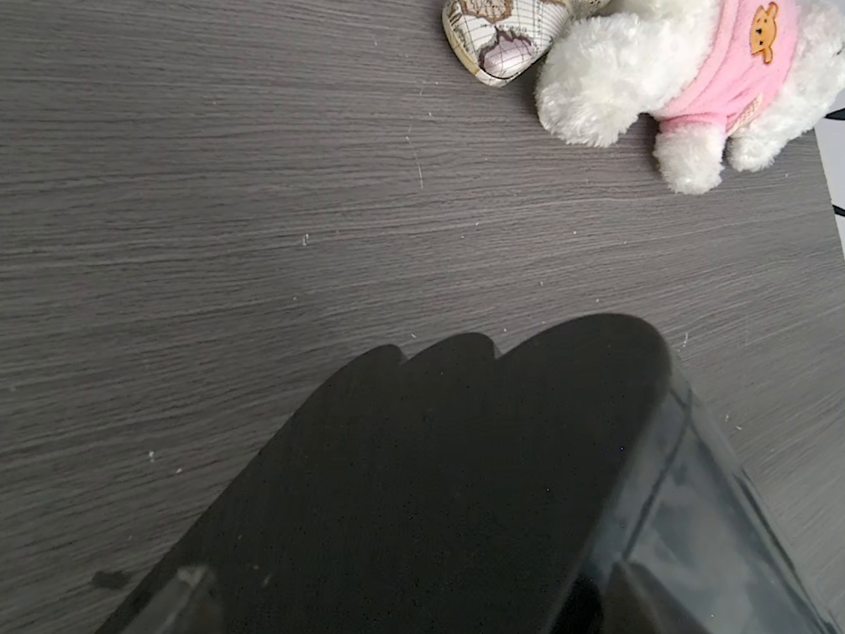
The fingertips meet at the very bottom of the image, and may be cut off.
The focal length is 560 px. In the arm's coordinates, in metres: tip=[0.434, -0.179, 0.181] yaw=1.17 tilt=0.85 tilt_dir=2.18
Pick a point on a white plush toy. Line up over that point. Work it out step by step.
White plush toy: pixel (718, 46)
Going straight down, the gripper lands at: (192, 494)
Gap right in the image ≈ 0.312 m
Gap up in the image ≈ 0.260 m
Image right, in the arm's axes = (cos(yaw), sin(yaw)) = (cos(1.17), sin(1.17)) = (0.390, 0.921)
Image up, in the arm's axes = (-sin(yaw), cos(yaw)) = (-0.921, 0.390)
Move = gap right × image right + gap up × image up = 0.312 × (0.390, 0.921) + 0.260 × (-0.921, 0.390) = (-0.118, 0.389) m
Target = tip + move = (0.434, -0.179) + (-0.118, 0.389) = (0.316, 0.210) m
Distance to move = √((-0.118)² + 0.389²) = 0.407 m
Lined up before the move (within 0.02 m)? 0.407 ≥ 0.02, so no
